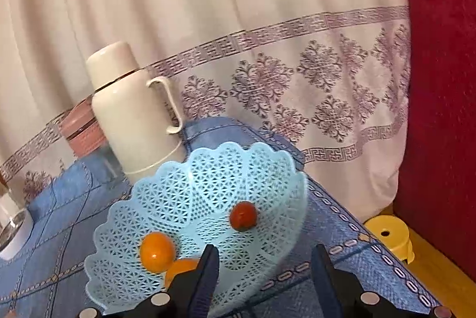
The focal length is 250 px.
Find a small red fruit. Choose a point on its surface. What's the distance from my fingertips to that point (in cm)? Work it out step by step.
Where the fingertips would meet: pixel (264, 257), depth ≈ 12.9 cm
Small red fruit: pixel (243, 214), depth ≈ 23.2 cm
Ahead = object depth − fingertip depth = 23.2 − 12.9 = 10.3 cm
Right of the fingertips ≈ -1.8 cm
Down from the fingertips ≈ -1.2 cm
Straight-line distance = √(ahead² + right² + down²) = √(10.3² + (-1.8)² + (-1.2)²) = 10.5 cm
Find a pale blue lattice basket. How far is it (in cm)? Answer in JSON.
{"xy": [187, 201], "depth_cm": 28.6}
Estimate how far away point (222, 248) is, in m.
0.23
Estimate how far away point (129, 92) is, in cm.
33.1
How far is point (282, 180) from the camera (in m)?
0.23
